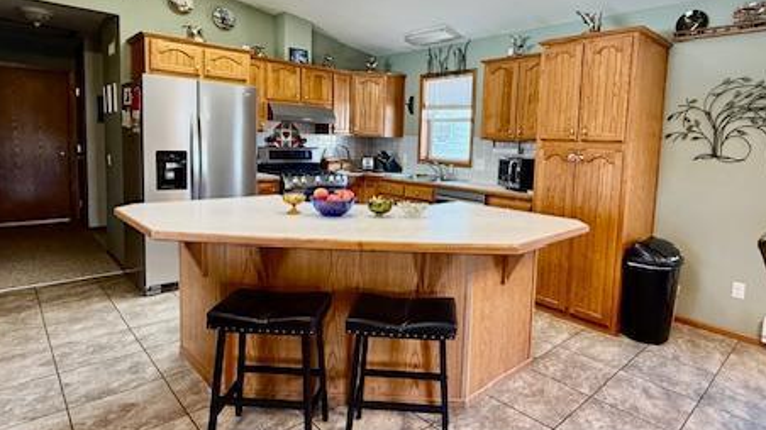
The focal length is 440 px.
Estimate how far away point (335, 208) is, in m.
2.195
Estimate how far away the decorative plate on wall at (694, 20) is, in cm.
315.0
